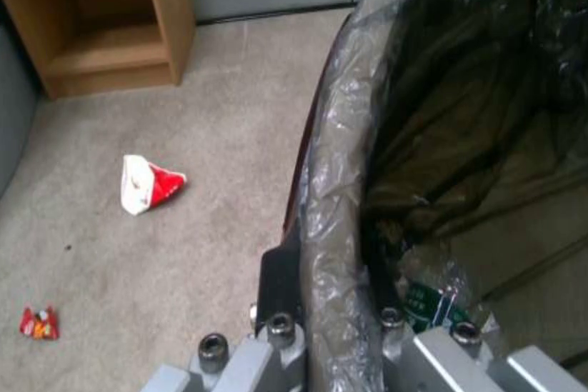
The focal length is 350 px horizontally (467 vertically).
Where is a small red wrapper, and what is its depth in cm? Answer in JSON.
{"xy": [39, 322], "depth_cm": 65.7}
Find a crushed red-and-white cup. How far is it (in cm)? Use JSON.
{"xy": [150, 183], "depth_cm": 80.1}
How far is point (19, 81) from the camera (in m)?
0.921
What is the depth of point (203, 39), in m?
1.253
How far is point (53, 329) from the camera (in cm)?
65.7
